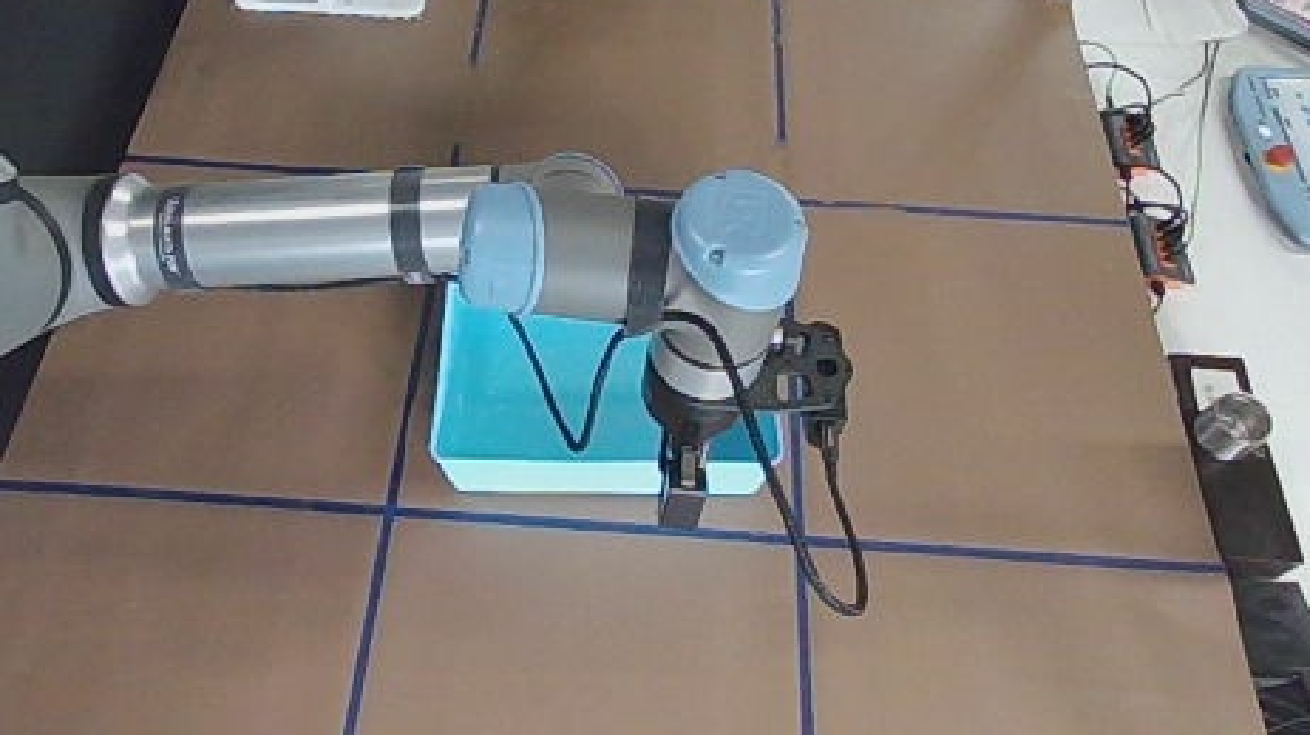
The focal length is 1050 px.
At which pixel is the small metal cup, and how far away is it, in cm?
(1232, 424), 108.6 cm
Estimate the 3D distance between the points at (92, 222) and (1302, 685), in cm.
116.6
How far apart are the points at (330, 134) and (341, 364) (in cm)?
32.1
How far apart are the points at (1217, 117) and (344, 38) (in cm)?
119.9
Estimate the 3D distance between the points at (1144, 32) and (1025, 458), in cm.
80.7
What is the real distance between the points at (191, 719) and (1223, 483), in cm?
102.6
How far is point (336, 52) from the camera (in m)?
1.38
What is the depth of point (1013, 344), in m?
1.13
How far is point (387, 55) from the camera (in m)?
1.37
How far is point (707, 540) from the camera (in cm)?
100.4
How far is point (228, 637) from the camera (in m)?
0.96
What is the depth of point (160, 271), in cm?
72.5
